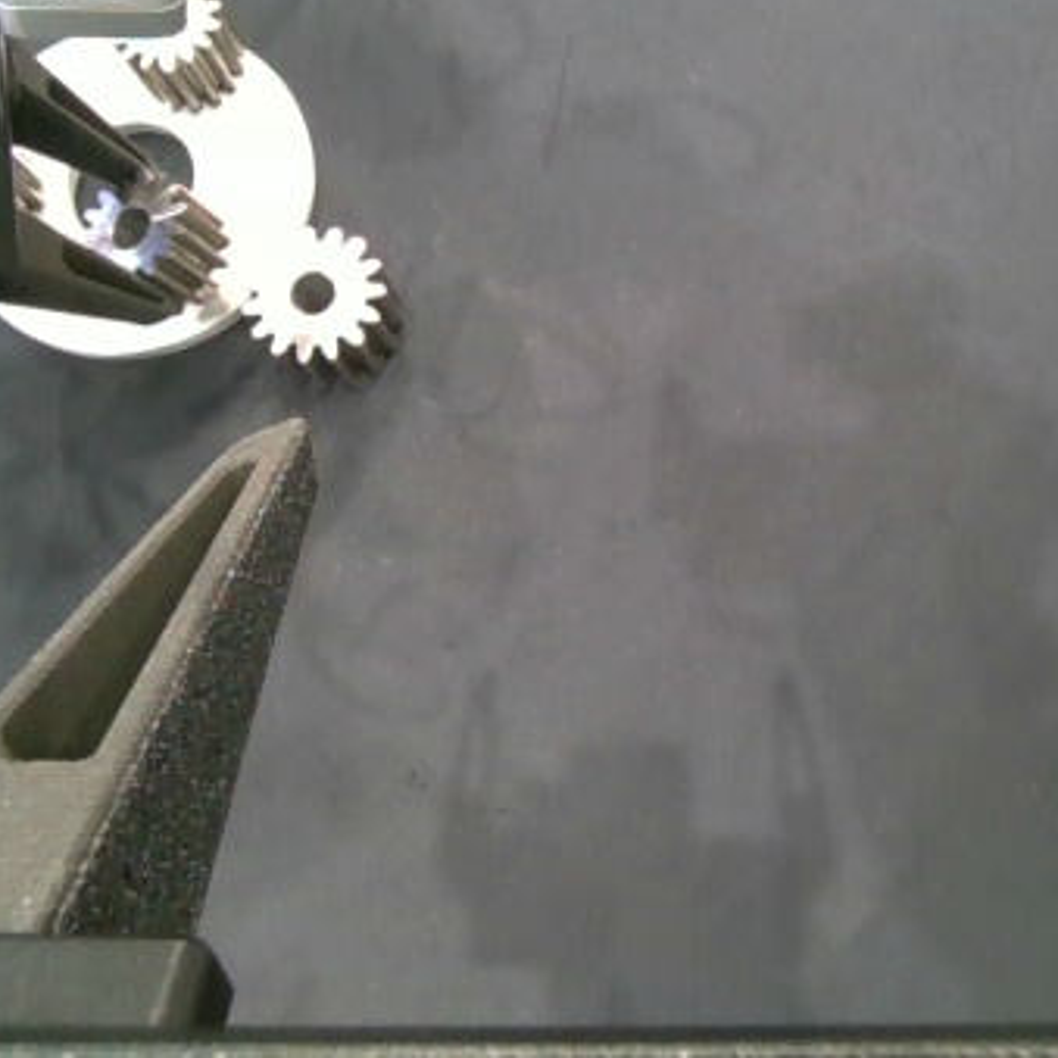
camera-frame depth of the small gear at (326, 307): 376 millimeters.
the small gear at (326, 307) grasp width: 55 millimeters.
